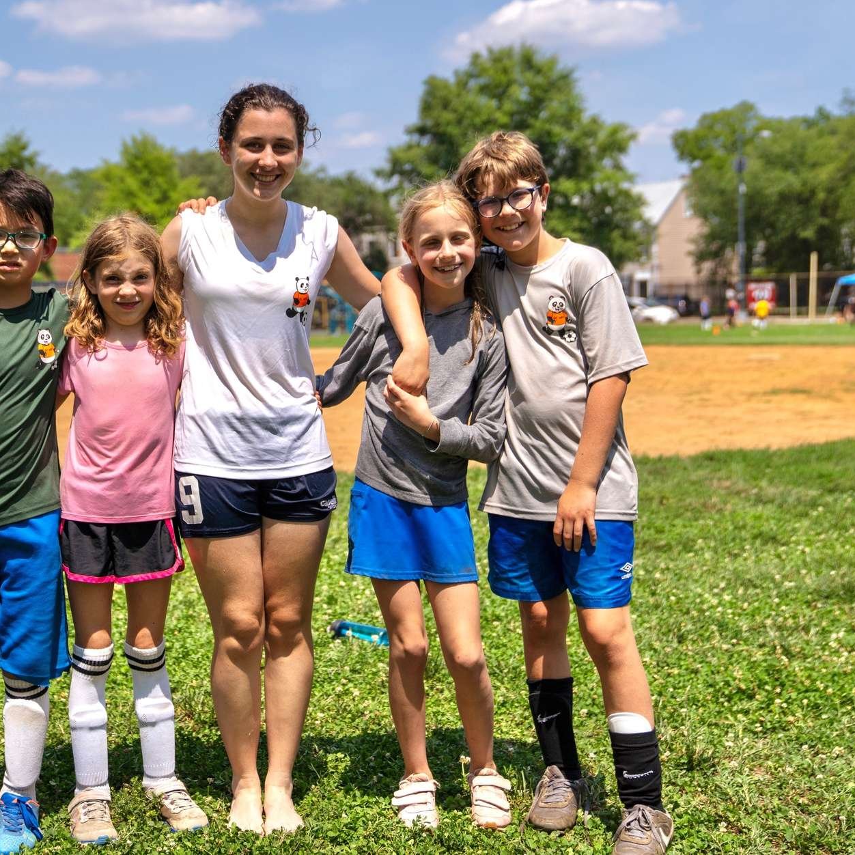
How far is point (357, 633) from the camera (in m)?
4.793
